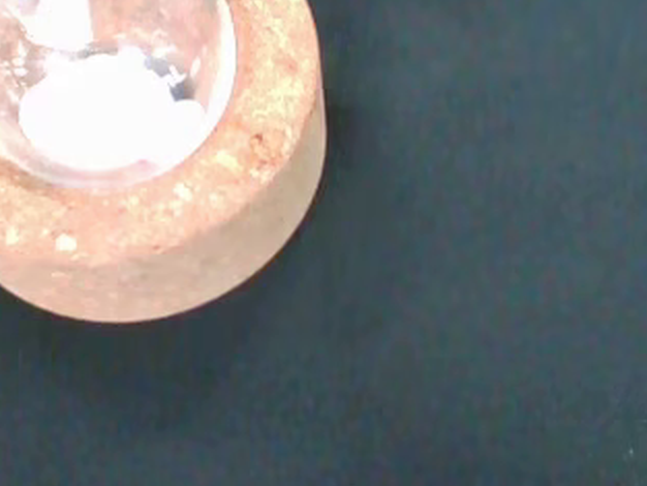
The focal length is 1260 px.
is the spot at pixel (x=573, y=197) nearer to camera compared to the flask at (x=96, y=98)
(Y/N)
N
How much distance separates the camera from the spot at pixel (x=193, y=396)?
0.231 meters
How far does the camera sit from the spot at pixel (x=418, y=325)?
0.235 meters
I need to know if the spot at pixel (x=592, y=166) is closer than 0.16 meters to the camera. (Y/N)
N
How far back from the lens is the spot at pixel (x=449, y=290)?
0.237 meters
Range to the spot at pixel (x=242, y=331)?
0.235 meters
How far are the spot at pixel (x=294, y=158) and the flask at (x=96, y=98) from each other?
0.037 meters
